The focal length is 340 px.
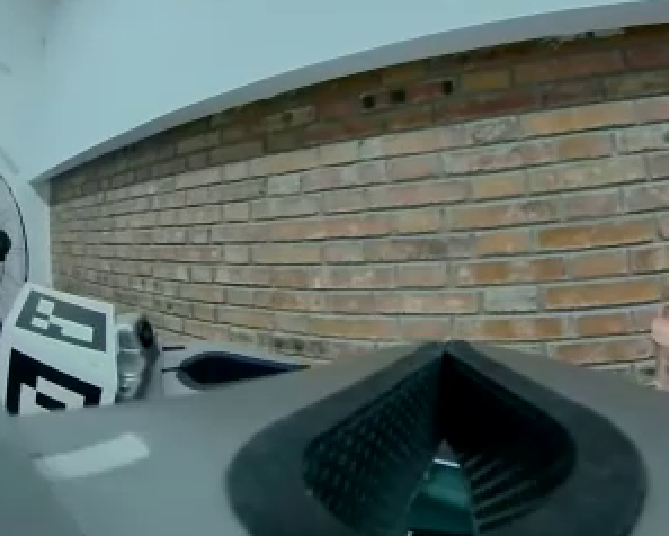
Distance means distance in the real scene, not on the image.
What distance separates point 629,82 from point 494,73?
28.9cm

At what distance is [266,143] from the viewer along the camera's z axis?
92.5cm

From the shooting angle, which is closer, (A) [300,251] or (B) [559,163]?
(B) [559,163]

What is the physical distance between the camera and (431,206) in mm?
696

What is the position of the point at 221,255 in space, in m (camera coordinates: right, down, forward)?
(-0.339, -0.030, 1.075)

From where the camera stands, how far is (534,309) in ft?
2.01

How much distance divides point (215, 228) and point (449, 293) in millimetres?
731

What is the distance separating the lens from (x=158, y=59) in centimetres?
97.0

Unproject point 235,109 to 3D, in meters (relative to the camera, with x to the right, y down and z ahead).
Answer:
(-0.321, -0.458, 0.984)

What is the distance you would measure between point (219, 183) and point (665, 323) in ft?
3.69

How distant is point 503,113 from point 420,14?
0.873 ft

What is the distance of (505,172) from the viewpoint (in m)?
0.60

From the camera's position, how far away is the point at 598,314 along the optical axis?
545 mm

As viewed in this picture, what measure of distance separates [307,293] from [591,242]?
67.3cm

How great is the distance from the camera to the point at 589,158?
501 millimetres

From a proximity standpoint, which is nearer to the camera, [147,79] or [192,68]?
[192,68]

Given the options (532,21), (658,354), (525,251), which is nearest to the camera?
(658,354)

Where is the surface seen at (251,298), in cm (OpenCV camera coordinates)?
(-23.6, 8.8, 102.7)

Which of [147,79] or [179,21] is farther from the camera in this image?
[147,79]

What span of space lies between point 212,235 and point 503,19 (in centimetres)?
98.5

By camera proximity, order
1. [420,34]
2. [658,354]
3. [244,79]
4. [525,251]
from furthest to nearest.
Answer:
1. [244,79]
2. [525,251]
3. [420,34]
4. [658,354]

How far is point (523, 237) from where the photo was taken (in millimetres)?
600

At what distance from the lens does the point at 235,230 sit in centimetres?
102.9
